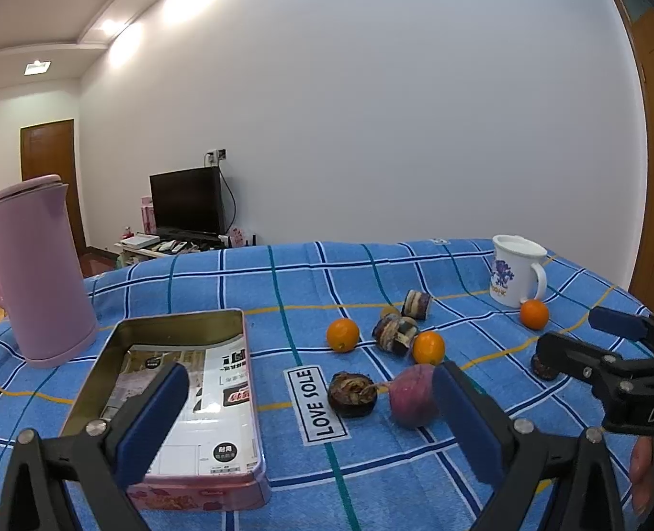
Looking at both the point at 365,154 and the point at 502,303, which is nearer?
the point at 502,303

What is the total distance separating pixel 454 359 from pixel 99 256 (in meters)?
4.19

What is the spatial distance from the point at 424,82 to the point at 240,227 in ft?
4.50

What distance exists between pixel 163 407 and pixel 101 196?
12.351 ft

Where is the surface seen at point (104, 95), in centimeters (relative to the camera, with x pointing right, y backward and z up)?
(-246.6, -217.3, 200.0)

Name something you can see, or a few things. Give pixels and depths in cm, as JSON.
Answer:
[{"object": "purple beet", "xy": [410, 395], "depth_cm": 19.5}, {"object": "blue checked cloth", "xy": [365, 503], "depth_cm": 14.1}, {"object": "dark shrivelled fruit", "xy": [352, 393], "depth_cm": 22.0}, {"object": "open pink tin", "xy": [203, 489], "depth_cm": 11.8}]

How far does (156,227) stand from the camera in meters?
2.09

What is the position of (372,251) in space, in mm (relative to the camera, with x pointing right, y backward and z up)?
(74, -473, 22)

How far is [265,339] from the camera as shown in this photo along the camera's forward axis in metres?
0.32

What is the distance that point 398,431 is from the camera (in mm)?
202

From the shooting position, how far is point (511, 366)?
0.26 meters

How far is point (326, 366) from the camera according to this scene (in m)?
0.28

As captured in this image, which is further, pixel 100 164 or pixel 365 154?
pixel 100 164

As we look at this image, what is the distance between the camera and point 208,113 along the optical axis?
1.67 m

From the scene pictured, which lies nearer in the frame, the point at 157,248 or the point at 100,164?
the point at 157,248

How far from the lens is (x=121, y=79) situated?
1.98 metres

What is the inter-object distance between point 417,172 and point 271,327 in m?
1.17

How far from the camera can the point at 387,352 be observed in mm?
308
